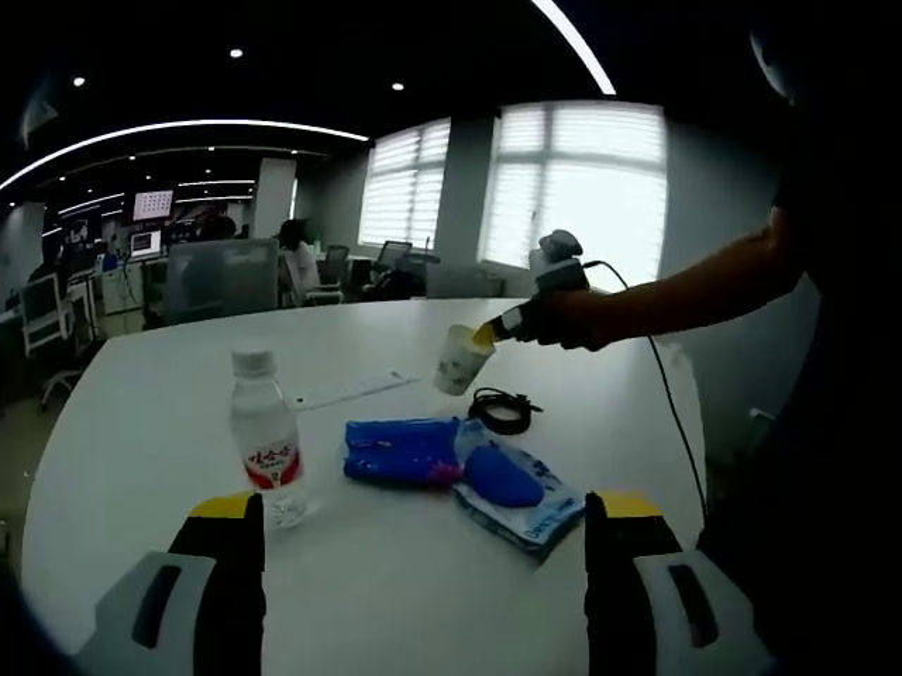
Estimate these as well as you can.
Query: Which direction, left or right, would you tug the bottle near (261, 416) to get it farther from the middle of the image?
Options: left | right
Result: left
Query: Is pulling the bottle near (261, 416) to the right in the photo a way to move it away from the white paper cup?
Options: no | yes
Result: no
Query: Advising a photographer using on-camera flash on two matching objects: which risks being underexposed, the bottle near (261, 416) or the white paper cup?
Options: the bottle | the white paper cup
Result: the white paper cup
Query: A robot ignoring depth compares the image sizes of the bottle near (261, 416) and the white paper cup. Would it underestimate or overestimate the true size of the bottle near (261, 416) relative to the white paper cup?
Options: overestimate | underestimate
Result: overestimate
